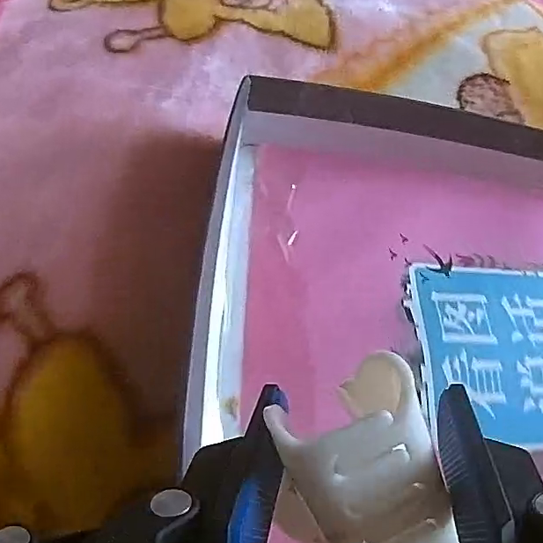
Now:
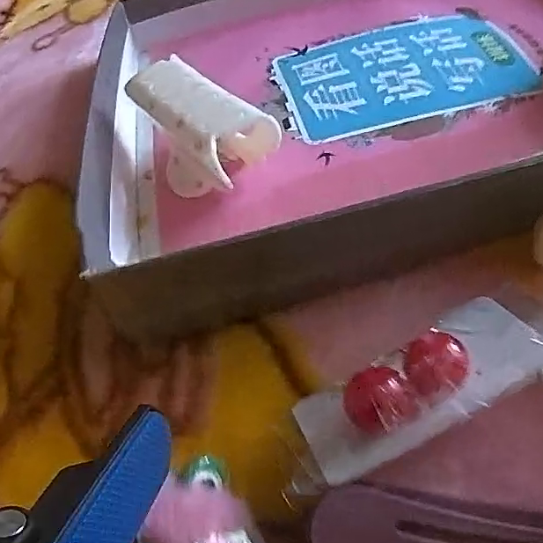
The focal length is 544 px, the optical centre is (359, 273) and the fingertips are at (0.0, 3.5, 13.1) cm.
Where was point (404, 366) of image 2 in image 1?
out of view
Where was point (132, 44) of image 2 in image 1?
[242, 137]
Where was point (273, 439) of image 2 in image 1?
out of view
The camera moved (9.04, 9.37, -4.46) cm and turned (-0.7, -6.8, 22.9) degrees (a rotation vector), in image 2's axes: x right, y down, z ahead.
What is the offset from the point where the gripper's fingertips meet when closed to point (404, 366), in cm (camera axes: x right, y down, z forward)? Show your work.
Same point in image 1: out of view, so can't triangulate
Estimated depth ≈ 13.6 cm
Right of the camera = (x − centre x) × depth ÷ focal length = (404 − 359) × 13.6 ÷ 544 = 1.1 cm
Down from the camera = (y − centre y) × depth ÷ focal length = (366 − 273) × 13.6 ÷ 544 = 2.3 cm
Offset = (right, down, depth) − fingertips = (1.1, 2.3, 13.6) − (0.0, 3.5, 13.1) = (1.1, -1.2, 0.5) cm
Is that point where the fingertips would close? maybe
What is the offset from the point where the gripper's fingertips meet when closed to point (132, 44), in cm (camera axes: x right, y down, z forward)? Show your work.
Same point in image 1: (242, 137)
Lens distortion: too large to triangulate
Estimated depth ≈ 28.2 cm
Right of the camera ≈ -13.5 cm
Down from the camera ≈ -13.6 cm
Offset = (right, down, depth) − fingertips = (-13.5, -13.6, 28.2) − (0.0, 3.5, 13.1) = (-13.5, -17.1, 15.1) cm
Is that point where the fingertips would close? no
